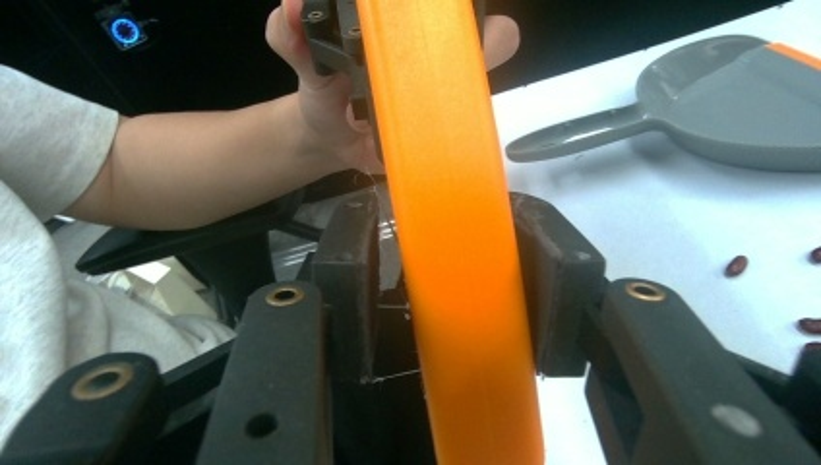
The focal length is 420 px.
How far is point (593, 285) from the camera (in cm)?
7.5
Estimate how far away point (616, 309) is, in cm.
6.7
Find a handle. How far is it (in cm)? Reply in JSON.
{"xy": [603, 128], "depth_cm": 30.1}
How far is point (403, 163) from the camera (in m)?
0.083
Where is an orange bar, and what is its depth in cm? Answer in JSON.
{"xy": [423, 51], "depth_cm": 8.0}
